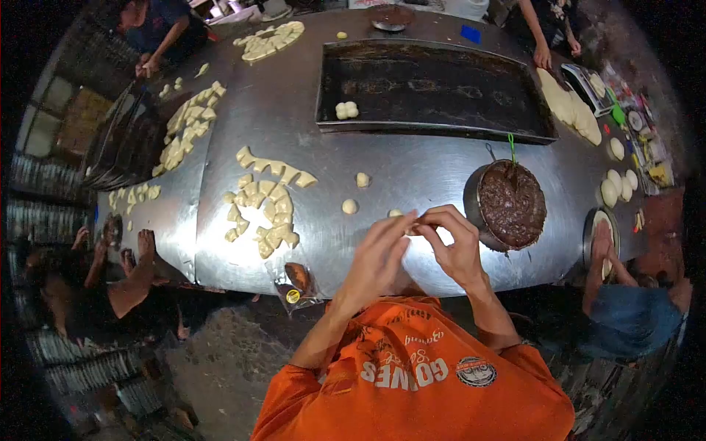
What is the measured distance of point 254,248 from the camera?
0.57 meters

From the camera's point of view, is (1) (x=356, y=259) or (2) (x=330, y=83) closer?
(1) (x=356, y=259)

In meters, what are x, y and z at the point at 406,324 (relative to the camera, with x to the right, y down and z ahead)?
(0.091, 0.175, 0.367)

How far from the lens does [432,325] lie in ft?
1.13

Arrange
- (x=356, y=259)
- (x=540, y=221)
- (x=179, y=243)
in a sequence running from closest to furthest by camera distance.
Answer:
1. (x=356, y=259)
2. (x=540, y=221)
3. (x=179, y=243)

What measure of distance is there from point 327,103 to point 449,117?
373mm

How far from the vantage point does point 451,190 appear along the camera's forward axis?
56.5 centimetres

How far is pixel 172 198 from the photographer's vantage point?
63.1 centimetres

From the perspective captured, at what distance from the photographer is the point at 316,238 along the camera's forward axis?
0.57 metres

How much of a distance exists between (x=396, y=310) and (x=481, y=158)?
1.615 ft

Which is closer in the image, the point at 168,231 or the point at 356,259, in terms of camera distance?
the point at 356,259

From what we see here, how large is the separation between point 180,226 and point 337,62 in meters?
0.77

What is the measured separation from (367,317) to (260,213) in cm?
38.9

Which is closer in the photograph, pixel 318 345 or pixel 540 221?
pixel 318 345

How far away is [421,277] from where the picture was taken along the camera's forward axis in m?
0.55

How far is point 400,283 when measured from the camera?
21.99 inches

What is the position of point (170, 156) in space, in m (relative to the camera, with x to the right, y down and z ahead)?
(-0.722, -0.273, 0.640)

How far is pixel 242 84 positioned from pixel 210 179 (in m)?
0.40

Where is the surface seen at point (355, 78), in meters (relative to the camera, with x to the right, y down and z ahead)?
(0.002, -0.473, 0.616)

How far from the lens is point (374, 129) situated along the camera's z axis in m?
0.60

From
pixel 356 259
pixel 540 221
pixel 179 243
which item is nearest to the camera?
pixel 356 259

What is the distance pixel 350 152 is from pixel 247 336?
1504 millimetres

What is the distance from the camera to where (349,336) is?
414mm
